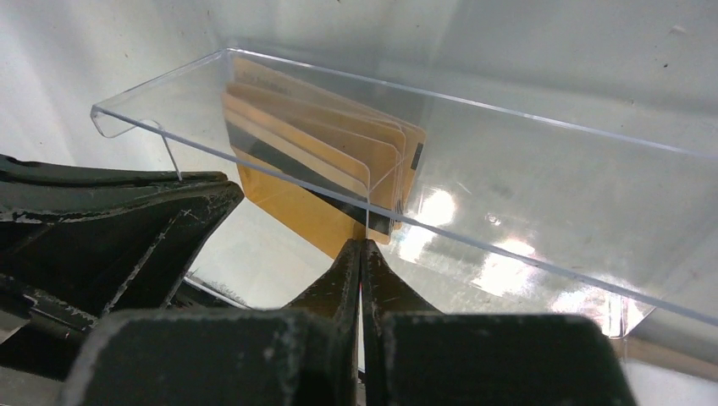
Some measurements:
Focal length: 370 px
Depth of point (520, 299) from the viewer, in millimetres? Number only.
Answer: 176
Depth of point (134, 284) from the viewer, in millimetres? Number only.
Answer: 143
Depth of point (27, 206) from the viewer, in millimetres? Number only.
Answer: 101
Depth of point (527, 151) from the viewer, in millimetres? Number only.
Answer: 128
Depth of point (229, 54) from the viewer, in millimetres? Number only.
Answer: 157
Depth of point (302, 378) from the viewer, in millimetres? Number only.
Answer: 32
